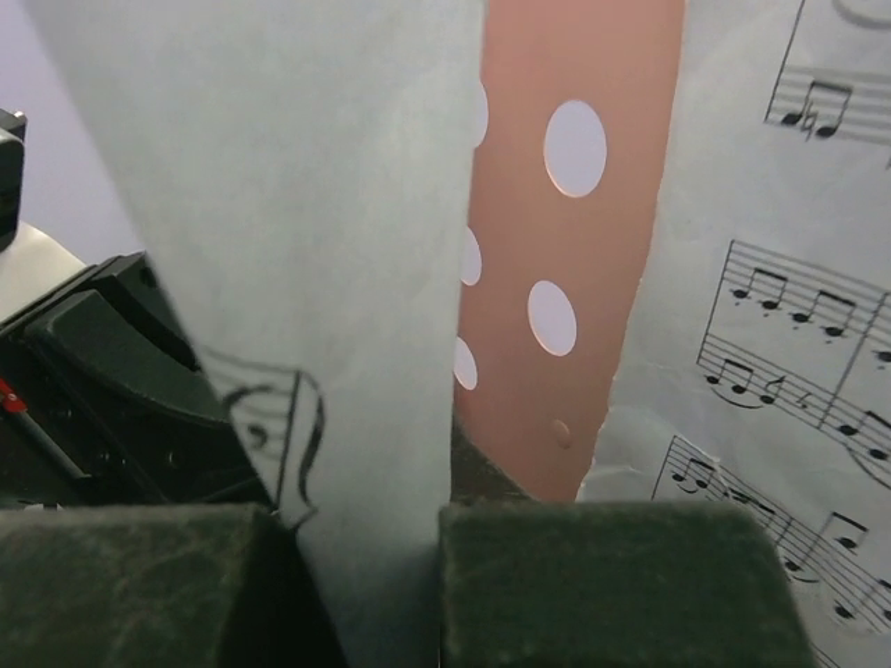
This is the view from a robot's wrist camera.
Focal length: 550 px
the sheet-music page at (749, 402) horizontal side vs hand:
right
